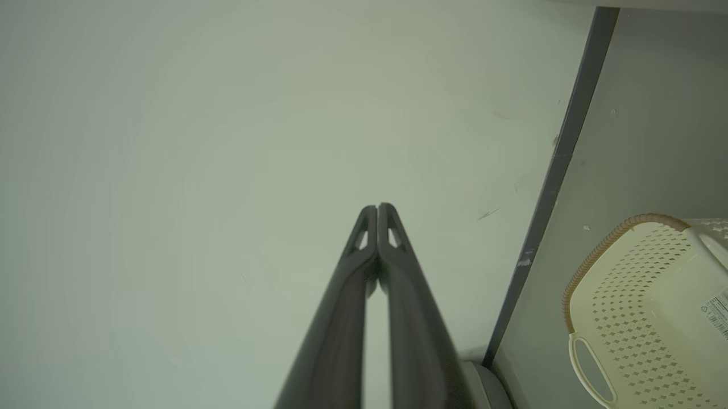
In this picture, how far from the camera is point <633, 142> (cm)?
approximately 42.4 centimeters

How far does the camera sit from point <273, 139> (cm)?
approximately 48.1 centimeters

From point <633, 142>, how far is point <402, 90> (cm)?
approximately 37.4 centimeters

Judging from the image, how far is point <347, 51> from point <244, 85> (cm)?
approximately 16.9 centimeters

what depth is point <347, 51> at
Measure in cm.
approximately 43.8 centimeters

Point <402, 90> — depth (cm)?
approximately 48.3 centimeters

What's the distance between point <273, 139> and point <204, 59> (cm)?
approximately 15.1 centimeters

